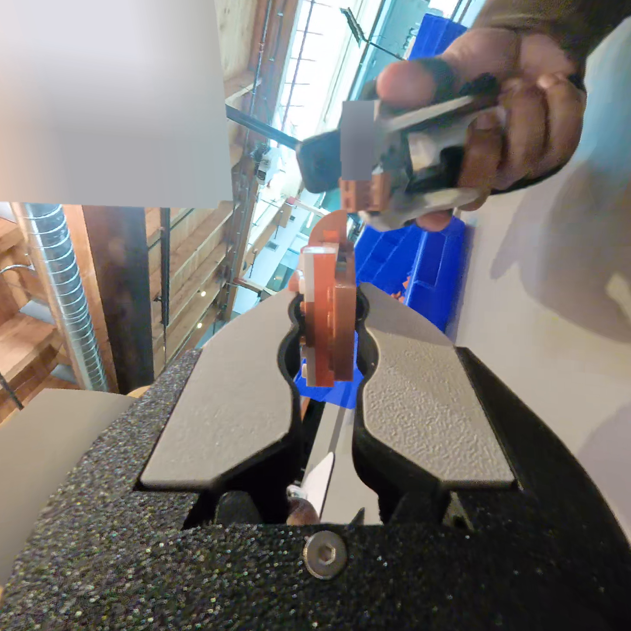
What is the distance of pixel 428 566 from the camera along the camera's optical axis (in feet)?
0.157

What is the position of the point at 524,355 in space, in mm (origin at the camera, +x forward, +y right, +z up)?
(214, 131, -25)

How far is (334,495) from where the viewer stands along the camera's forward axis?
46.0cm

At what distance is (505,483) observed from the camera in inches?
2.42

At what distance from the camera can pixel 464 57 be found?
20.5 centimetres

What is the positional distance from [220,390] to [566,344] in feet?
0.617

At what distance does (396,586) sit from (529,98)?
0.800ft

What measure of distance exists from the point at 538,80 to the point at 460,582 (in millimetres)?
258

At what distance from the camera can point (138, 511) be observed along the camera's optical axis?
2.36 inches

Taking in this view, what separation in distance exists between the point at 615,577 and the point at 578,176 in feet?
0.893

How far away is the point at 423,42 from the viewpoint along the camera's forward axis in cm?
75.4

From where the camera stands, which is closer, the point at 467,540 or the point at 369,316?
the point at 467,540

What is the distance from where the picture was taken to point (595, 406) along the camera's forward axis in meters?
0.152

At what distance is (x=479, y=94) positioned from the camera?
0.657 feet

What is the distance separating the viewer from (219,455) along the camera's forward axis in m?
0.068

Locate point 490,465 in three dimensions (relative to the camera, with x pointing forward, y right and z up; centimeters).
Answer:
(6.4, 3.3, -2.8)

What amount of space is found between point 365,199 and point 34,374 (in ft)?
17.042

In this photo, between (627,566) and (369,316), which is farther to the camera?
(369,316)

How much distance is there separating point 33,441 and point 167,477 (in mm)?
771

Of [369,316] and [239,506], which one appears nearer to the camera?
[239,506]

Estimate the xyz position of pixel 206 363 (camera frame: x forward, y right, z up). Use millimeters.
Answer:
(90, -27, -12)
